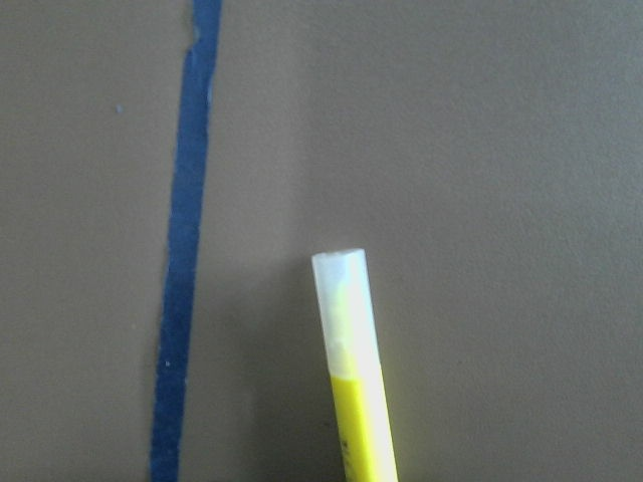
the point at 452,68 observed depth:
14 cm
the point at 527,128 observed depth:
14 cm
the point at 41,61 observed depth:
14 cm
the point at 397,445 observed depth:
15 cm
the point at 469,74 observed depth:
14 cm
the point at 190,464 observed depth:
15 cm
